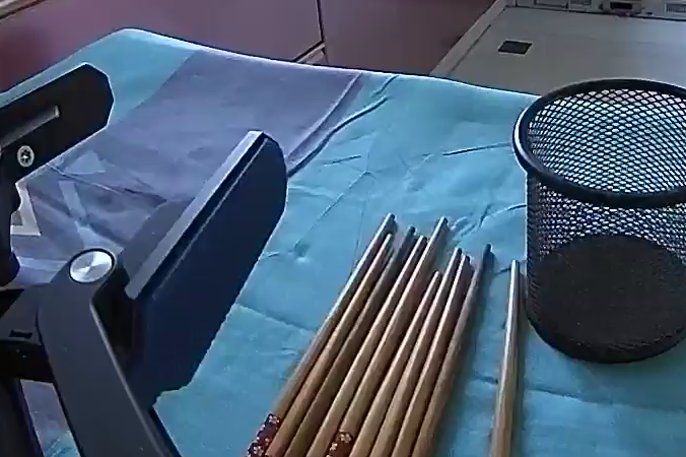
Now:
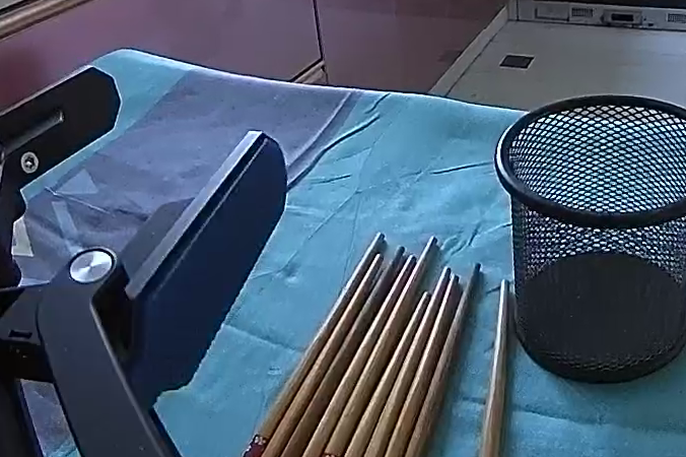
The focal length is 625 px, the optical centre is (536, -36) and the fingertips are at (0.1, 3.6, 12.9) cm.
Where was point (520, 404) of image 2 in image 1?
[533, 384]
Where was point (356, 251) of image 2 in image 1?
[367, 231]
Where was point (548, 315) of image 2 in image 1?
[560, 295]
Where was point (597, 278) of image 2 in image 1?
[608, 260]
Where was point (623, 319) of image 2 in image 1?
[634, 301]
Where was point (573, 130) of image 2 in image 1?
[587, 113]
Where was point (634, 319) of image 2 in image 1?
[645, 301]
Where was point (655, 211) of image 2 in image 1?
[669, 193]
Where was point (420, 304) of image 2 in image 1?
[431, 284]
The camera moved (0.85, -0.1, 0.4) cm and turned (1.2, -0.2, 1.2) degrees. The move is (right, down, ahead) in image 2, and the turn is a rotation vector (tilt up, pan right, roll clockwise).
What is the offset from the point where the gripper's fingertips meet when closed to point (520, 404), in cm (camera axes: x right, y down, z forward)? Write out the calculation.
In image 1: (533, 384)
Lens distortion: too large to triangulate
Estimated depth: about 19.4 cm
Right of the camera: about -0.6 cm
Down from the camera: about 16.7 cm
From the fingertips = (right, down, depth) - fingertips = (-0.6, 16.7, 19.4) - (0.1, 3.6, 12.9) = (-0.7, 13.1, 6.5) cm
Between the fingers? no
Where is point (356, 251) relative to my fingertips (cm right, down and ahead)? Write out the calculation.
In image 1: (367, 231)
Lens distortion: too large to triangulate
Estimated depth: about 27.9 cm
Right of the camera: about -9.0 cm
Down from the camera: about 14.3 cm
From the fingertips = (right, down, depth) - fingertips = (-9.0, 14.3, 27.9) - (0.1, 3.6, 12.9) = (-9.1, 10.7, 15.0) cm
Between the fingers? no
